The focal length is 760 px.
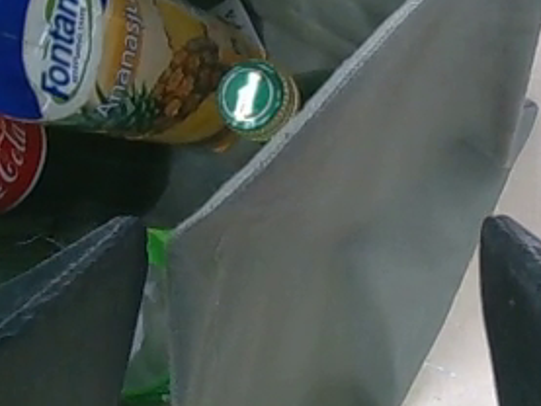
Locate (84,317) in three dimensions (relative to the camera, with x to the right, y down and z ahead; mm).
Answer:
(-27, 17, 119)

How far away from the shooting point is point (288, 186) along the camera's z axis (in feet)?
0.555

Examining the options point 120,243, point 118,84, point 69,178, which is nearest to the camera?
point 120,243

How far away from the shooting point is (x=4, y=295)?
0.354 ft

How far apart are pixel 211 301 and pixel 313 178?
36 mm

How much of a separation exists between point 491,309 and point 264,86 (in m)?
0.145

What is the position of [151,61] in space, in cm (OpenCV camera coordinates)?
(-5.3, -6.3, 34.0)

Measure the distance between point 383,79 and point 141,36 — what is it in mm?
182

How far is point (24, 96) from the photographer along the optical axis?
0.948 feet

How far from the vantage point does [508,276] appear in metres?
0.123

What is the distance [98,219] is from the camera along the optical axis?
48.0 cm

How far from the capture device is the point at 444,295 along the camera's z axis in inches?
15.60

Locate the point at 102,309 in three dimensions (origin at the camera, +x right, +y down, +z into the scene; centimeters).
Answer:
(-2.6, 1.7, 12.8)

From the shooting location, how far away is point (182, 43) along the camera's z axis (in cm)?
36.1

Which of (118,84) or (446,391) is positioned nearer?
(118,84)

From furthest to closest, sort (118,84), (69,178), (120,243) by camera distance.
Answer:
(69,178)
(118,84)
(120,243)

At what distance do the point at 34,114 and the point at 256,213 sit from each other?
0.543 ft

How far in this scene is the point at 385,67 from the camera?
0.165 meters

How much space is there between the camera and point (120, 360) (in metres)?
0.138

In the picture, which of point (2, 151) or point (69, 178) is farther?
point (69, 178)

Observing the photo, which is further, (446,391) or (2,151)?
(446,391)

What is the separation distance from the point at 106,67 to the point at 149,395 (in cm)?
13.0
